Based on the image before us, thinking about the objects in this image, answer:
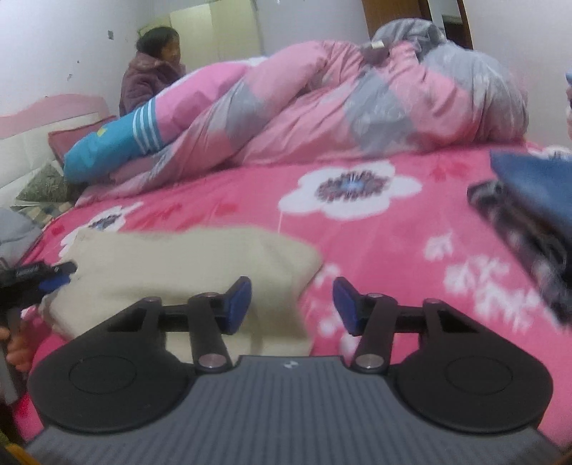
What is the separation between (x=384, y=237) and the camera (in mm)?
290

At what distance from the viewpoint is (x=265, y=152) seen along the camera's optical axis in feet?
2.232

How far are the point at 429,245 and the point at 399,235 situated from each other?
4.1 cm

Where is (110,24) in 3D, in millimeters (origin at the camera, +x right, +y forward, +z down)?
(-1430, 1313, -1550)

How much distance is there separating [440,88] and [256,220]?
54.1 cm

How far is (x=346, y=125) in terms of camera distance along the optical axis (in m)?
0.575

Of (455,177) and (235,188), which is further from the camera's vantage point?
(235,188)

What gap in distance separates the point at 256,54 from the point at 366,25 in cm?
109.8

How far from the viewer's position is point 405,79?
1.809 feet

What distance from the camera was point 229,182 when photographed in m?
0.614

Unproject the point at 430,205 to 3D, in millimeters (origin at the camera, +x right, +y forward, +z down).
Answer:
(194, 335, -20)

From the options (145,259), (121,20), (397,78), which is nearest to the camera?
(145,259)

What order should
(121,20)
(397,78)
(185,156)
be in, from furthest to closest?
(121,20) > (185,156) > (397,78)

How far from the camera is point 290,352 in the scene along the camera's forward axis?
17.4 centimetres

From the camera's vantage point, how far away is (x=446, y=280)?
20.1cm

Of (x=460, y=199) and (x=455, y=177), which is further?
(x=455, y=177)

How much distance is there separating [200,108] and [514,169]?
0.755 m

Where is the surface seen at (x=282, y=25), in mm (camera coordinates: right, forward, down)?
(-79, 2069, -1852)

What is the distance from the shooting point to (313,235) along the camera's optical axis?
335mm

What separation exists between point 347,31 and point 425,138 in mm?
2233

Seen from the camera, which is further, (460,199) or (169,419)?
(460,199)

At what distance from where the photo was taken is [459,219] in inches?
11.26

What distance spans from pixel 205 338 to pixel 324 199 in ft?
1.262
